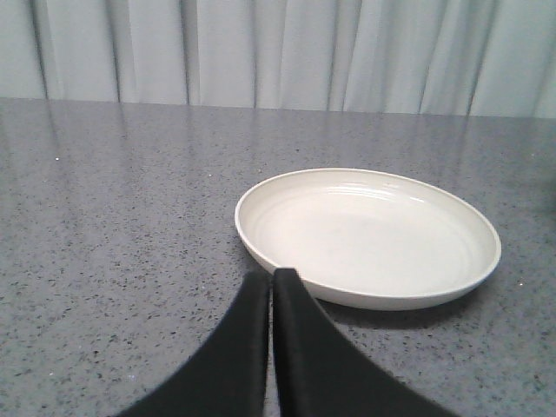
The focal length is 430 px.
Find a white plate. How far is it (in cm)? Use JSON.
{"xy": [377, 241], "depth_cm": 34.4}
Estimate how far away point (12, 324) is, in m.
0.260
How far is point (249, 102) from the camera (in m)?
0.766
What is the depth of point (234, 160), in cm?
52.7
